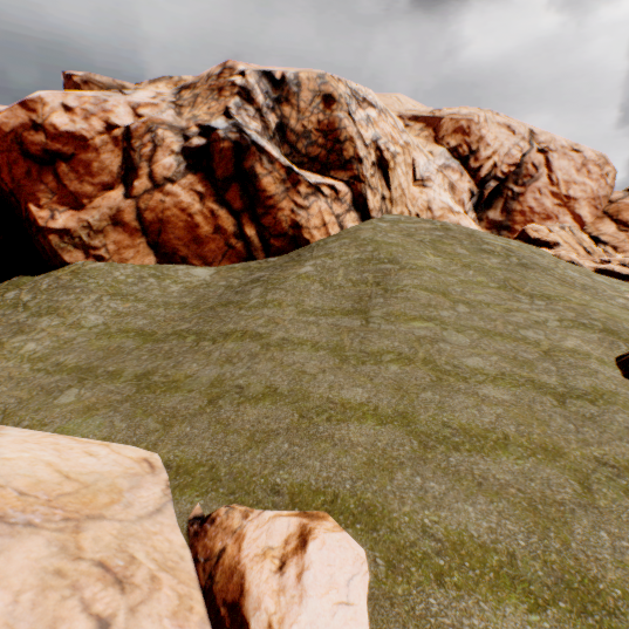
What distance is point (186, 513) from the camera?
720 cm

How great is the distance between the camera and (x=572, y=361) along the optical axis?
11.7 m

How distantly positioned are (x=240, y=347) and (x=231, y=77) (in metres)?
23.1

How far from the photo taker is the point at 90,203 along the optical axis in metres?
25.3

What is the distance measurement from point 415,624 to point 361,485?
2.57 m

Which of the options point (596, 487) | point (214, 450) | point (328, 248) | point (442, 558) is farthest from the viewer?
point (328, 248)

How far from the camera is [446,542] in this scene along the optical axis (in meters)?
5.96

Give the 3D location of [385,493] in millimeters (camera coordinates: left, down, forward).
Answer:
(-1369, 3442, 6955)

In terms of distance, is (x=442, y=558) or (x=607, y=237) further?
(x=607, y=237)

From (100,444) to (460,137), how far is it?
4842 cm

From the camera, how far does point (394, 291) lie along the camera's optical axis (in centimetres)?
1730

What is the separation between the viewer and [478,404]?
9513 millimetres

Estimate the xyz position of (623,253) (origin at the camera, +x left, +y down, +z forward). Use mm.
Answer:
(-36697, -7087, 44977)

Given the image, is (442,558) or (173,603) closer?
(173,603)

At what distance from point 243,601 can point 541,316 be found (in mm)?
15236

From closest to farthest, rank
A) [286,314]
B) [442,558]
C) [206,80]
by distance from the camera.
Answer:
[442,558] → [286,314] → [206,80]

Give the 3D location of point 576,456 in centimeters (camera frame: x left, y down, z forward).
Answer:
(-551, 299, 768)

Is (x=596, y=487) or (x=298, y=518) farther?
(x=596, y=487)

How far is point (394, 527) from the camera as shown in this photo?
6.23 metres

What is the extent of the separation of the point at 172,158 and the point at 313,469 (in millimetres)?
23580

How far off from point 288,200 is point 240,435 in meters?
20.3

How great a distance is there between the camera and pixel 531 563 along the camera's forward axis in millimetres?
5601

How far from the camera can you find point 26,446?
7311 millimetres
